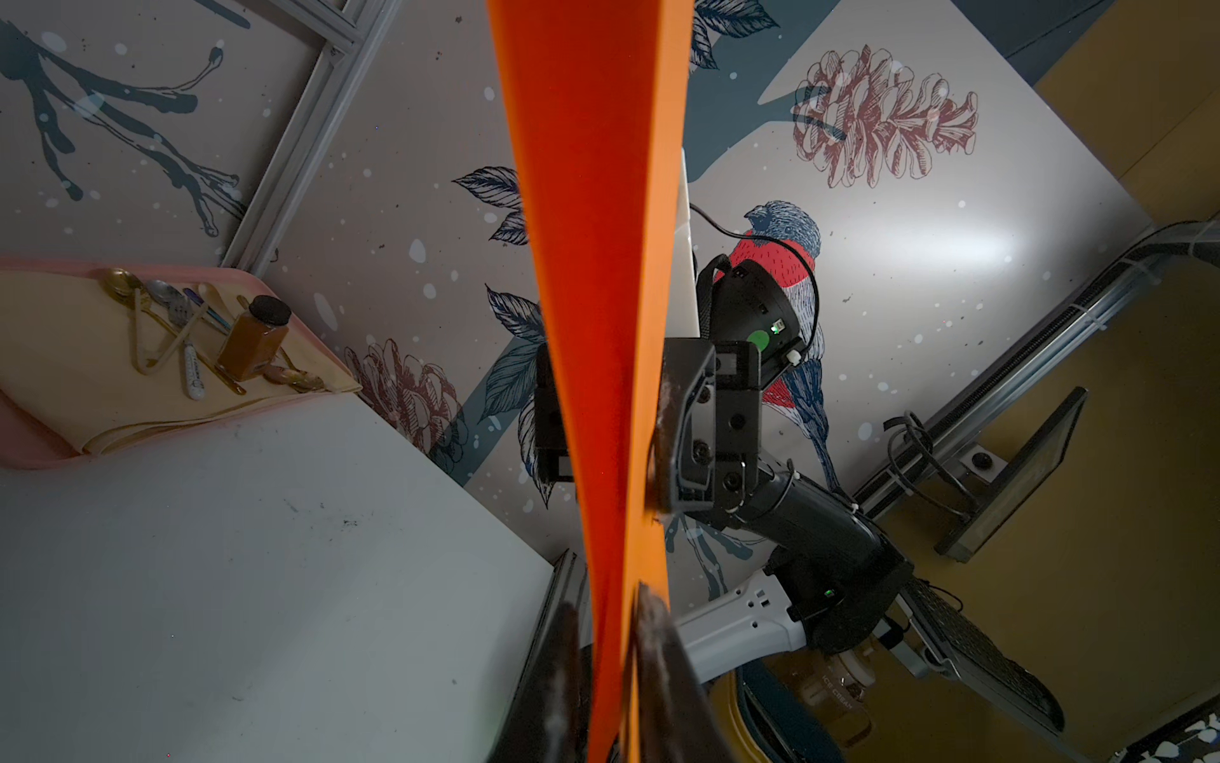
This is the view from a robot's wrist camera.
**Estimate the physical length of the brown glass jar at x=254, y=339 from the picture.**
116 millimetres

